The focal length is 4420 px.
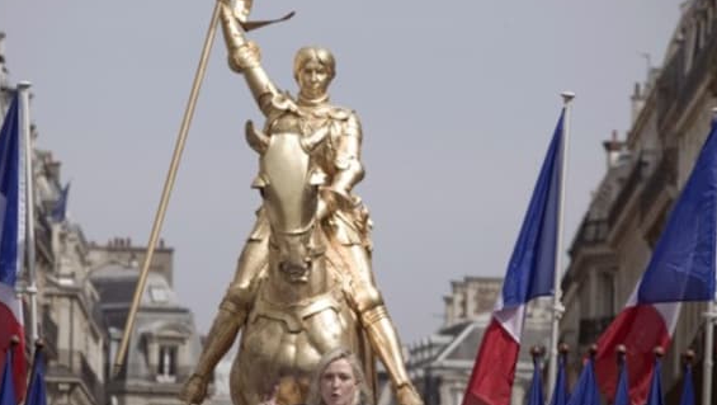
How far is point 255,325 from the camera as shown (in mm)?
35441

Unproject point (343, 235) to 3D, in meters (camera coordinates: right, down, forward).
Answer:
(-0.13, 0.27, 36.50)

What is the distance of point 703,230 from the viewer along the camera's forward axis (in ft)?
120

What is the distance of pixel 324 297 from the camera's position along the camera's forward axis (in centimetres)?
3519

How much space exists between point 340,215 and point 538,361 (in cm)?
235

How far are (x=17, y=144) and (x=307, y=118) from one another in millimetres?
2507

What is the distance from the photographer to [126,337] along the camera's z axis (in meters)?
36.3

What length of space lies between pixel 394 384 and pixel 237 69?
319 cm

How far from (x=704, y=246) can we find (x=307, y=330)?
360 centimetres

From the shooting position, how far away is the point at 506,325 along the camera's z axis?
36.8 meters

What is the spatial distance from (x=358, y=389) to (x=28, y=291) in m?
12.5

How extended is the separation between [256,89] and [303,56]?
49cm

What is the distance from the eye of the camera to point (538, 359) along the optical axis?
34987 millimetres

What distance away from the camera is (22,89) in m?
36.1

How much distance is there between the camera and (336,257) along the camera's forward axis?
3632 centimetres

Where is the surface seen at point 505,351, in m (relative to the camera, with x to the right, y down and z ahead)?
(1.22, 1.23, 36.58)

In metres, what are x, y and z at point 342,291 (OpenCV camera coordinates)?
(-0.13, 0.72, 35.82)

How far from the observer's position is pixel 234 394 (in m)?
35.7
